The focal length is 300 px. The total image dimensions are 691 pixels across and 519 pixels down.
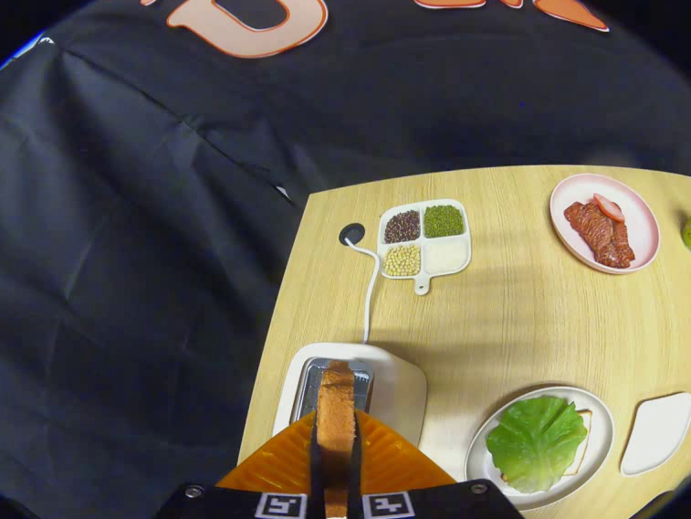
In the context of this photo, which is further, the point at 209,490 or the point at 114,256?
the point at 114,256

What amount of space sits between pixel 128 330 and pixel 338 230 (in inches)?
24.31

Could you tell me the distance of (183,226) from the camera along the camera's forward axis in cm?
81.0

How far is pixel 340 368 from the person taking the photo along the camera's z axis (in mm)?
132

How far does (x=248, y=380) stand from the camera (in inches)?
34.64

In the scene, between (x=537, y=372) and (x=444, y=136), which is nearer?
(x=537, y=372)

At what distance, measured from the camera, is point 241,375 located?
0.865m

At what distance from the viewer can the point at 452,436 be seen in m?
0.308

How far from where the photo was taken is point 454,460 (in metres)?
0.285

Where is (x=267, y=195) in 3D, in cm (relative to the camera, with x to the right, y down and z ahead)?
(-24.6, -24.2, 92.3)

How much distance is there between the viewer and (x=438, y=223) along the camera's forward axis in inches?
19.36

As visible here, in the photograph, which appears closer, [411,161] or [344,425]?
[344,425]

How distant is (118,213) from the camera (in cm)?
65.0

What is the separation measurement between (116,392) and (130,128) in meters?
0.822

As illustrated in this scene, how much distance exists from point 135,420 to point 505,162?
1189 mm

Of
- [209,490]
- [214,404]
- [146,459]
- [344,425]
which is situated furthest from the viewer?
[214,404]

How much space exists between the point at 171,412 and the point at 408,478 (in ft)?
2.838

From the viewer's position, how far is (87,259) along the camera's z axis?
0.560 meters

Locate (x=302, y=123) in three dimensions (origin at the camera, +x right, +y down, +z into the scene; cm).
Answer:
(-11.2, -42.7, 73.4)

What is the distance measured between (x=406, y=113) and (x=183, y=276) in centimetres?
77.0

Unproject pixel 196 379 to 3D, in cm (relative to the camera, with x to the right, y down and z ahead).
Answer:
(-44.2, 39.5, 73.8)

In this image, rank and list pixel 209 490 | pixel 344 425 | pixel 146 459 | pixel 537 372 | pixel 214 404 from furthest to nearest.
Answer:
pixel 214 404
pixel 146 459
pixel 537 372
pixel 344 425
pixel 209 490

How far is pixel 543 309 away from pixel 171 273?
2.902 feet
